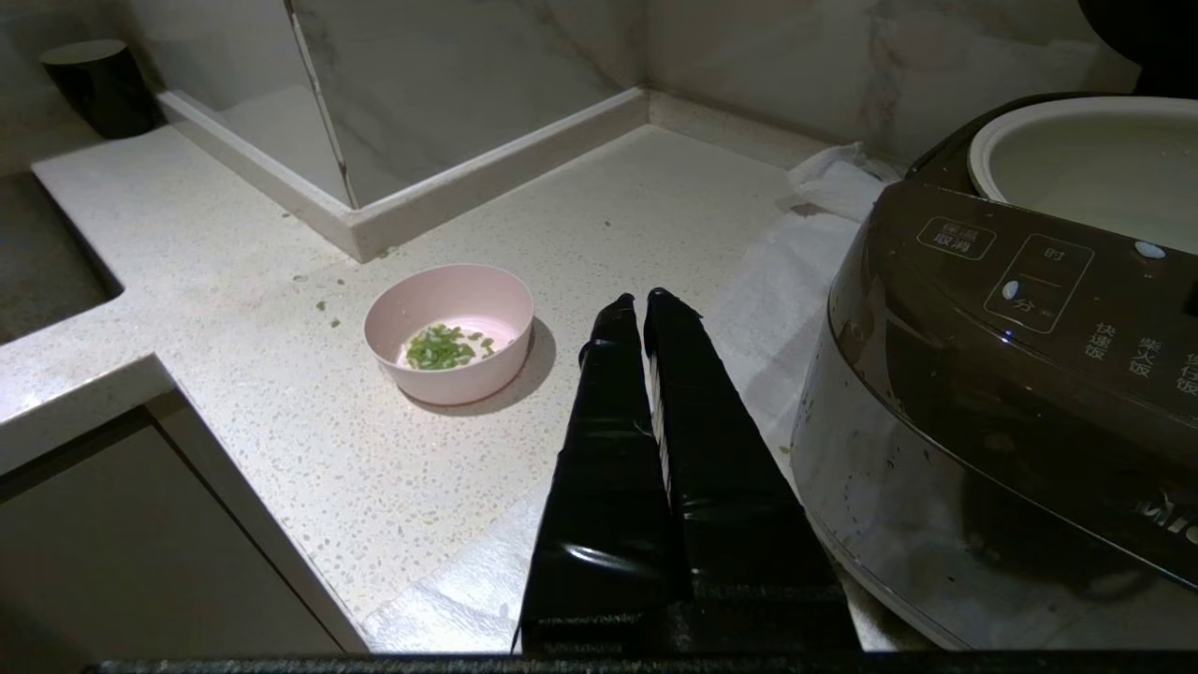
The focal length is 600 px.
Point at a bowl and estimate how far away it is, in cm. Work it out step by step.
Pixel: (468, 379)
Edge pixels: (375, 356), (534, 314)
Size in the image = sqrt((534 - 375)^2 + (356 - 314)^2) = 164 px
True size ≈ 11.6 cm
Depth = focal length * true size / size in the image = 600 * 11.6 / 164 = 42.4 cm
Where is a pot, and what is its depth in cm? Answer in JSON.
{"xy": [1077, 168], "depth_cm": 36.9}
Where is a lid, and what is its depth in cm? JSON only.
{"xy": [1146, 28], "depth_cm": 34.6}
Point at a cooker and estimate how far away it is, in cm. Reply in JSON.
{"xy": [984, 374], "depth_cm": 17.6}
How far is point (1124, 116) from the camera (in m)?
0.343
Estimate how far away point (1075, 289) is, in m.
0.180
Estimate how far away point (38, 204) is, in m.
0.749
